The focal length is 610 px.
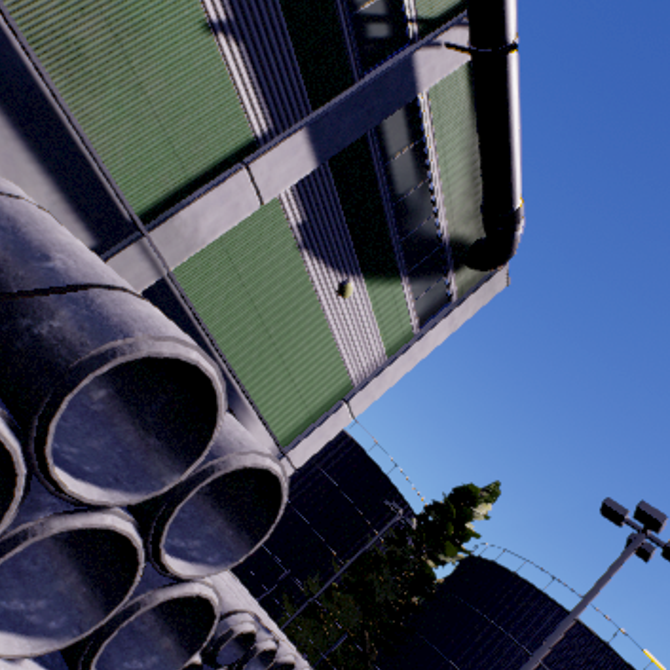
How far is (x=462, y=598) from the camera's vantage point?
3297cm

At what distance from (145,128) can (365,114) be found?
502 centimetres

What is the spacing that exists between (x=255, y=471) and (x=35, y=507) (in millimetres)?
3151

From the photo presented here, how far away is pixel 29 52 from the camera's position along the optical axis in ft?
33.4

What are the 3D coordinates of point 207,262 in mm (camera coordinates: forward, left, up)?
(13850, 2683, 1432)

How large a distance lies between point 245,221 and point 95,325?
8.26 meters

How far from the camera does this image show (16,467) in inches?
222

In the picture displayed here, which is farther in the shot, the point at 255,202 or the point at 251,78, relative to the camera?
the point at 255,202

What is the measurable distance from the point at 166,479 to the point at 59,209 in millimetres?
6559

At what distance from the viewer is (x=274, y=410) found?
675 inches

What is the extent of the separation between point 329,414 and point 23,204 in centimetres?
1120

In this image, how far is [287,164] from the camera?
45.4 feet

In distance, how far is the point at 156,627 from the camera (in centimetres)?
911

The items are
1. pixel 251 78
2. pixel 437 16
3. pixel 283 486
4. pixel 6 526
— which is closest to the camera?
pixel 6 526

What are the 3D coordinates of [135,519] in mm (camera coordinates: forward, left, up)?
(7377, 2412, -2279)

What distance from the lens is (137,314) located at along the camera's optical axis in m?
6.50

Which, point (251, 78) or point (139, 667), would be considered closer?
point (139, 667)

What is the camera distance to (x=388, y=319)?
18.6m

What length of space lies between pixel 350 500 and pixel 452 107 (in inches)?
1144

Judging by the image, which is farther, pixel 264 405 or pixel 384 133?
pixel 264 405

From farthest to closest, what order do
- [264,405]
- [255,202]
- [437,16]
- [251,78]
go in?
[264,405] > [437,16] > [255,202] > [251,78]

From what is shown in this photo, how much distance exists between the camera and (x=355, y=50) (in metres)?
14.0

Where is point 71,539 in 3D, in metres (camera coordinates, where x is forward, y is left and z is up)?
(8.08, 3.49, -2.77)
